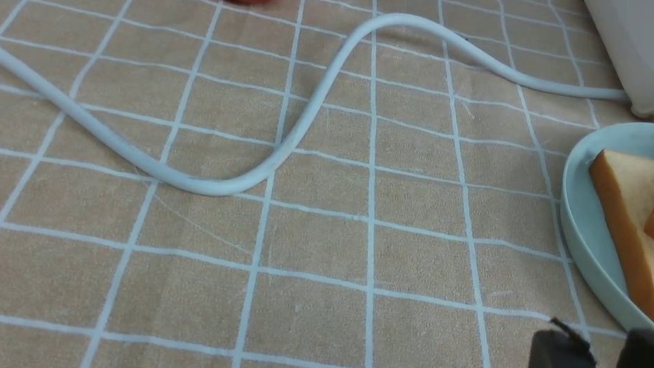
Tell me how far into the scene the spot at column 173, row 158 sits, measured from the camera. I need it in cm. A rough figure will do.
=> Roughly 28 cm.
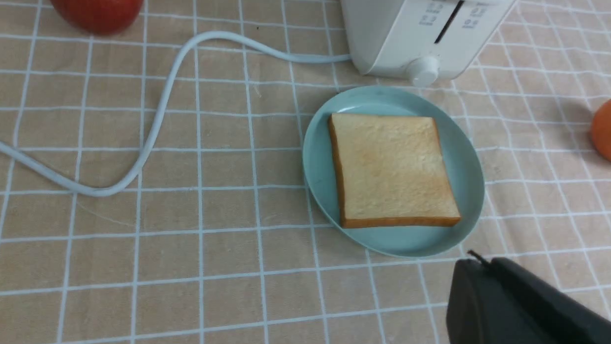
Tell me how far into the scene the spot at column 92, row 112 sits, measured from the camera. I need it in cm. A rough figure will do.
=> Roughly 39 cm.
